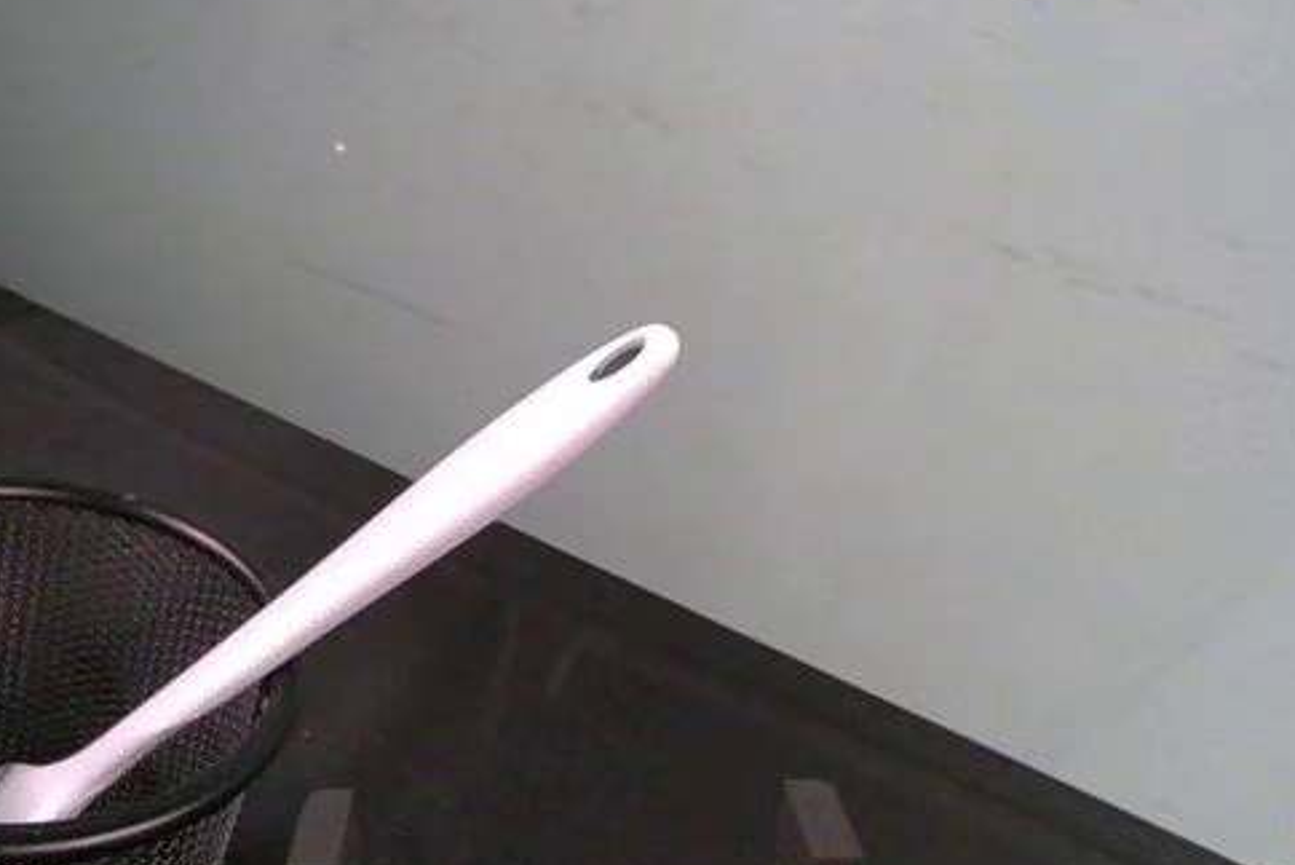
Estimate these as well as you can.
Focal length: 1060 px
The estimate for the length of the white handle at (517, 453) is 5 inches.
